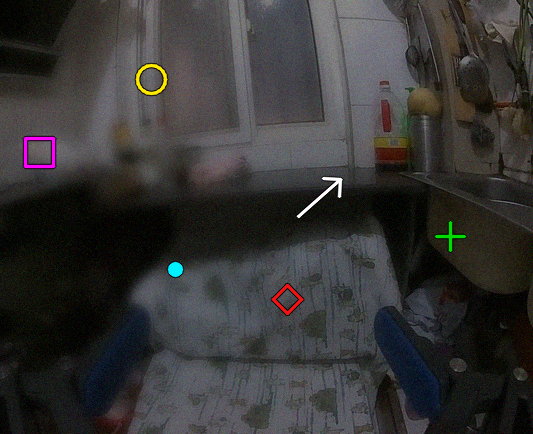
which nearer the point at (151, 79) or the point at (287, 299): The point at (287, 299)
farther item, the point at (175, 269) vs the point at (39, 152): The point at (175, 269)
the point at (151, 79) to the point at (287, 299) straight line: 996 mm
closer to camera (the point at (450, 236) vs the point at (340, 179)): The point at (450, 236)
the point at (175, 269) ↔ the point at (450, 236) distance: 701 mm
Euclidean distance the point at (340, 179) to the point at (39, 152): 681 mm
